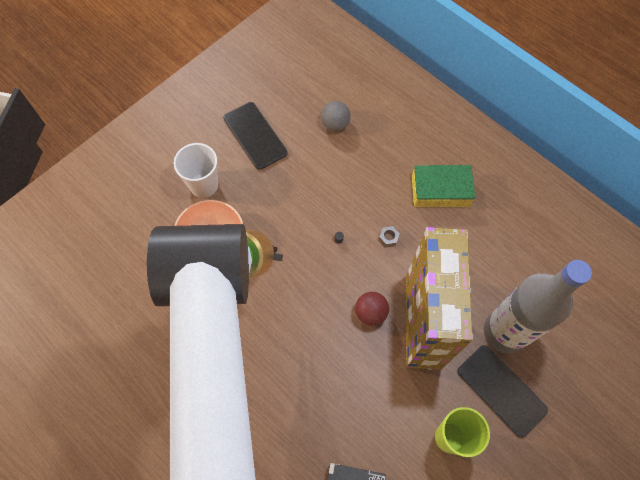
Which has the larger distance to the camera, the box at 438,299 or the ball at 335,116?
The ball.
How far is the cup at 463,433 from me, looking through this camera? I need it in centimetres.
Approximately 92.8 centimeters.
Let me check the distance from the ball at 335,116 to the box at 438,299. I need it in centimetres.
Approximately 45.4 centimeters.
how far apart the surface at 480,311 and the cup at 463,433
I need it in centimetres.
Approximately 20.6 centimeters.
